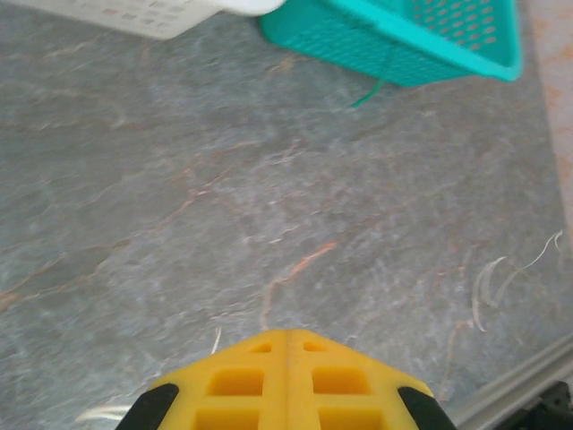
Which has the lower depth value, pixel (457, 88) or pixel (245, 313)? pixel (245, 313)
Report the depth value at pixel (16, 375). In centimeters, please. 18.8 cm
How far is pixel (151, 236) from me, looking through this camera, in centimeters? 23.4 cm
